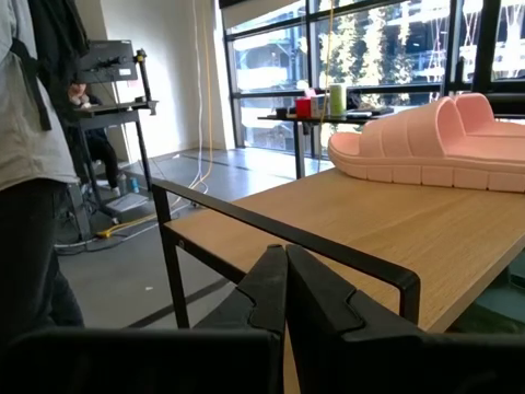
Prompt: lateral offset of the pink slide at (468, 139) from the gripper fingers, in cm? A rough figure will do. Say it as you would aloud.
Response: right by nineteen centimetres

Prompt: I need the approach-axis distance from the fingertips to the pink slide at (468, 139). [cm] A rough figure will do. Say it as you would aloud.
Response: twenty-three centimetres

